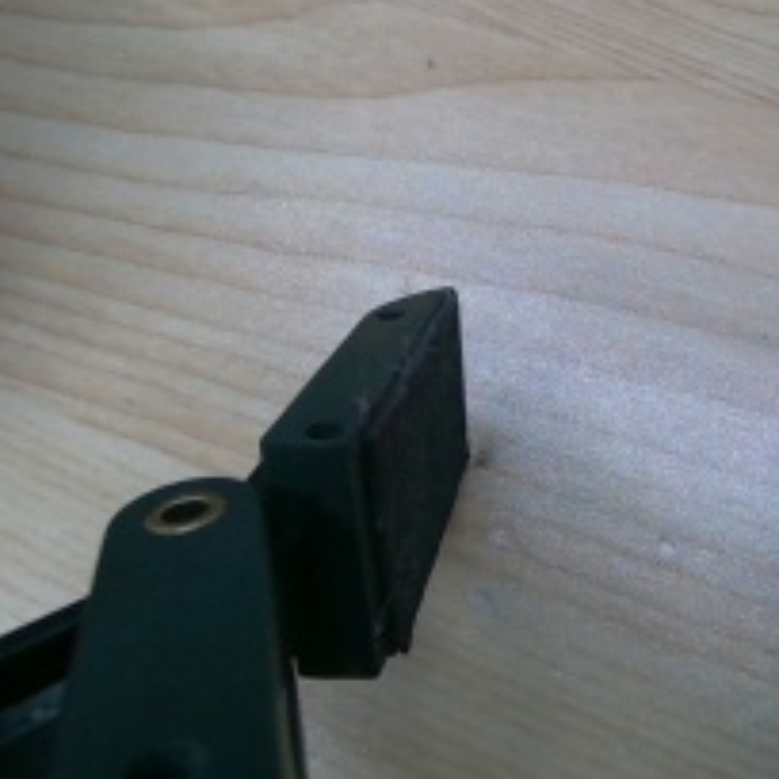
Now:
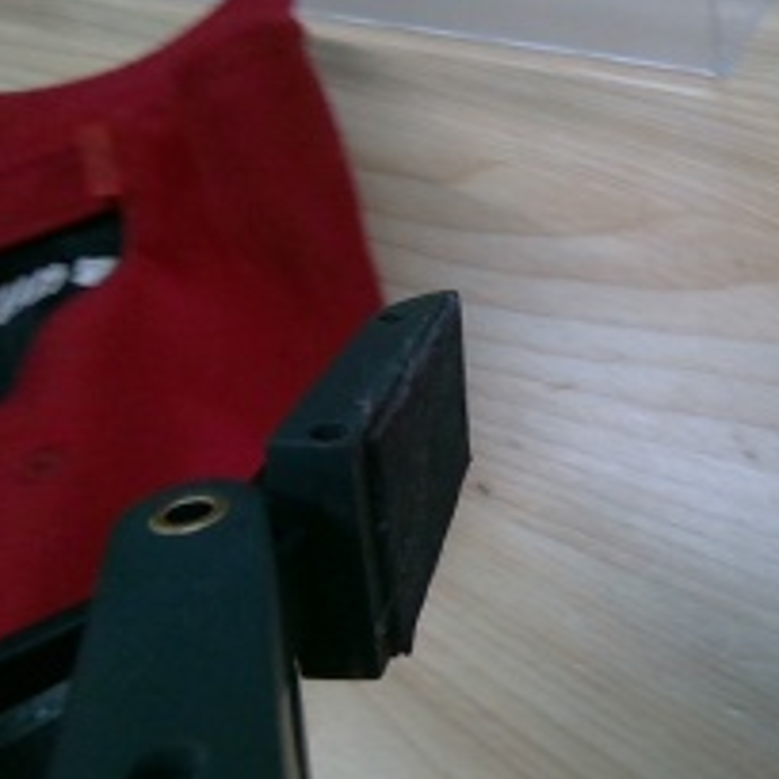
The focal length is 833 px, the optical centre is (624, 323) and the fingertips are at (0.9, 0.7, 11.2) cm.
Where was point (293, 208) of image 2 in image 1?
out of view
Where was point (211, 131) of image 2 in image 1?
out of view
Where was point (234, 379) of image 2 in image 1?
out of view
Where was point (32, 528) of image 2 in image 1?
out of view
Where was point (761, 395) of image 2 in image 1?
[444, 233]
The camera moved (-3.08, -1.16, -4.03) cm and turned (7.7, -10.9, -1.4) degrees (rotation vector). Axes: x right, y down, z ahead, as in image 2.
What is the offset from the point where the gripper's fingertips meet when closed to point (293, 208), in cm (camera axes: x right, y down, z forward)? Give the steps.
Match in image 1: out of view, so can't triangulate
Depth ≈ 19.4 cm
Right of the camera = (x − centre x) × depth ÷ focal length = (293 − 624) × 19.4 ÷ 833 = -7.7 cm
Down from the camera = (y − centre y) × depth ÷ focal length = (208 − 323) × 19.4 ÷ 833 = -2.7 cm
Offset = (right, down, depth) − fingertips = (-7.7, -2.7, 19.4) − (0.9, 0.7, 11.2) = (-8.6, -3.4, 8.2) cm
If I closed now, would that point be between the fingertips? no
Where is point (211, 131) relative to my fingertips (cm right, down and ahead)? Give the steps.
Match in image 1: out of view, so can't triangulate
Depth ≈ 19.6 cm
Right of the camera = (x − centre x) × depth ÷ focal length = (211 − 624) × 19.6 ÷ 833 = -9.7 cm
Down from the camera = (y − centre y) × depth ÷ focal length = (131 − 323) × 19.6 ÷ 833 = -4.5 cm
Offset = (right, down, depth) − fingertips = (-9.7, -4.5, 19.6) − (0.9, 0.7, 11.2) = (-10.6, -5.2, 8.4) cm
If I closed now, would that point be between the fingertips? no
